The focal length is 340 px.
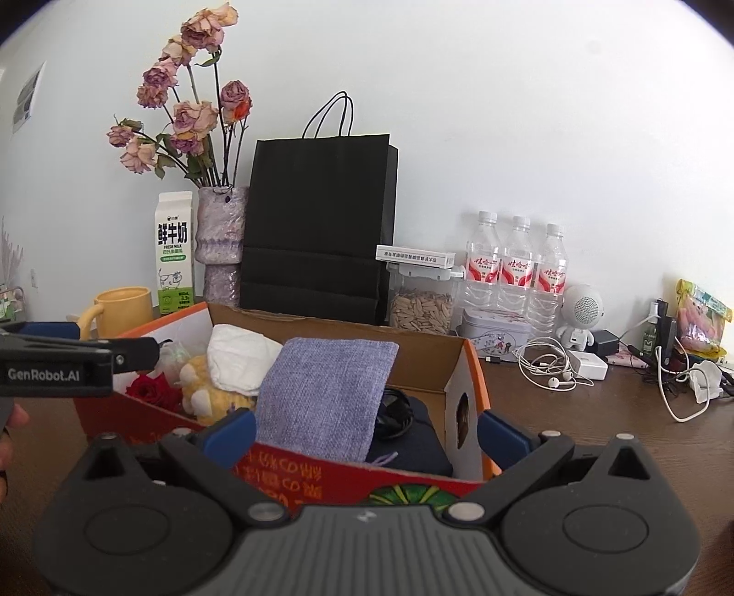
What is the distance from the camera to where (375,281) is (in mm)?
525

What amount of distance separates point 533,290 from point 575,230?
0.502 feet

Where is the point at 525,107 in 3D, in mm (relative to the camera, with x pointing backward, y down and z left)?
(-482, -415, -292)

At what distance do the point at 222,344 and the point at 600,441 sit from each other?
1.284 feet

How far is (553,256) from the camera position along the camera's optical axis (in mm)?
517

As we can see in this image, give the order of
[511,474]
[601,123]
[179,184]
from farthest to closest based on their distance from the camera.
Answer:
[179,184], [601,123], [511,474]

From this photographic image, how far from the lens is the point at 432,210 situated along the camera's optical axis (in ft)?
1.915

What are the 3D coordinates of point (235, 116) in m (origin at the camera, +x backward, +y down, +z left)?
(-0.395, -0.310, 0.191)

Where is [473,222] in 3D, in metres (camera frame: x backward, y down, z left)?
(-0.573, -0.197, -0.190)

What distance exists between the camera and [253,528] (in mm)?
50

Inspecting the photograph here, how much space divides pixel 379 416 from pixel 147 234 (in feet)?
2.824

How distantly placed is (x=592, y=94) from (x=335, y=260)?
0.610m

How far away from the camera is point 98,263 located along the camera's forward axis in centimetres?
83.4

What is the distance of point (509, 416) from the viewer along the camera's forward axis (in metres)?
0.340

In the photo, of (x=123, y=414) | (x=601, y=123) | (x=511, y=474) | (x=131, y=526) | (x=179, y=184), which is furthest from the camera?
(x=179, y=184)

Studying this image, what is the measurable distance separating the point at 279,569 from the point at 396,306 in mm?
495

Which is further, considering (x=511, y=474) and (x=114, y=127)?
(x=114, y=127)

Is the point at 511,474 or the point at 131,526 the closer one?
the point at 131,526

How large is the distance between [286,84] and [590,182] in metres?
0.636

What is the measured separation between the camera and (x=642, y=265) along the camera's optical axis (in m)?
0.506

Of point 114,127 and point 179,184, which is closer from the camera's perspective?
point 114,127

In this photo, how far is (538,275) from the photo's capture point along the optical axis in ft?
1.732

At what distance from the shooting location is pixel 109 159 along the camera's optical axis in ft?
2.370
